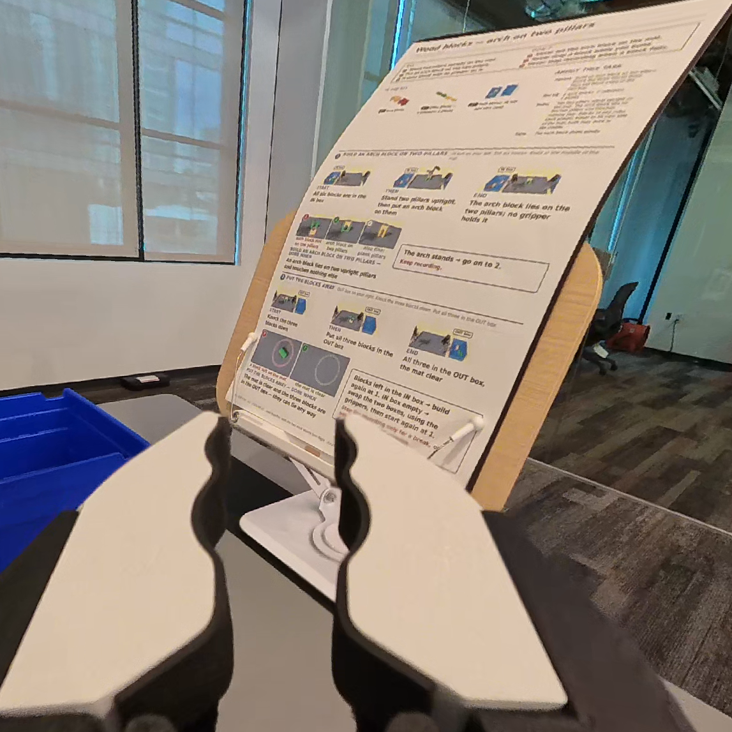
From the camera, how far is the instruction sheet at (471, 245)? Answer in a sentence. In this image, the depth of the instruction sheet at (471, 245) is roughly 43.2 centimeters.
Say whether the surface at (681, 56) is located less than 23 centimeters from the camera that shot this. no
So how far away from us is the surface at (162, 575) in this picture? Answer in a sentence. In camera coordinates, the surface at (162, 575) has a depth of 7.3 centimeters.
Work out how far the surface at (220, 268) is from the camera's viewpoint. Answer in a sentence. The estimated depth of the surface at (220, 268) from the camera is 355.9 centimeters.
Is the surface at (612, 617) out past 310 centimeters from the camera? no
